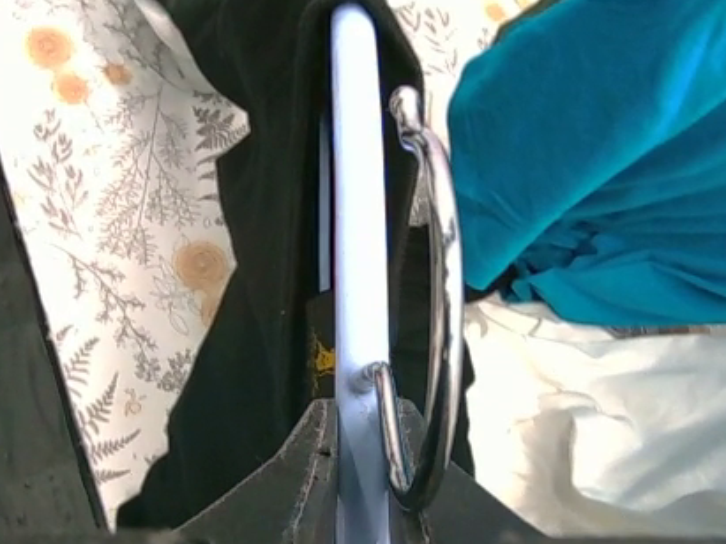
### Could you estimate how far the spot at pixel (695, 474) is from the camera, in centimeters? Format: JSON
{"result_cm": 44}

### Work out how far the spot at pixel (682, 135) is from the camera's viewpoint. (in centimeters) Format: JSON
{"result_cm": 33}

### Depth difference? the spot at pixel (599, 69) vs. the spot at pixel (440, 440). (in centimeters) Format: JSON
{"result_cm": 19}

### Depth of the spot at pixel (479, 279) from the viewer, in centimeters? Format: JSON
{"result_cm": 37}

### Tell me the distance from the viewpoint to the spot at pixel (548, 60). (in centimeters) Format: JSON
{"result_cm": 30}

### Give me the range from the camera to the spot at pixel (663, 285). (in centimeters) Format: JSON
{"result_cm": 49}

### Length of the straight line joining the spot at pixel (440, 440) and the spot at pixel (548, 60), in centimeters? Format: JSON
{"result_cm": 25}

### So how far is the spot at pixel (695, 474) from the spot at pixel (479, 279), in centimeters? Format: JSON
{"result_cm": 21}

